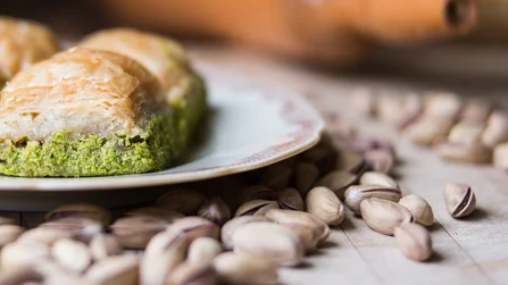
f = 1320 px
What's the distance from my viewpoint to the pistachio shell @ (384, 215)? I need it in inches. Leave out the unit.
14.3
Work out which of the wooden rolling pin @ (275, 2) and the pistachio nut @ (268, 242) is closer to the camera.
pistachio nut
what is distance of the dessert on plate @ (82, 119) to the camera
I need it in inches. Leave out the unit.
14.1
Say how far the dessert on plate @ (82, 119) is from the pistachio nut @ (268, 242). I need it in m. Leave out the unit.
0.061
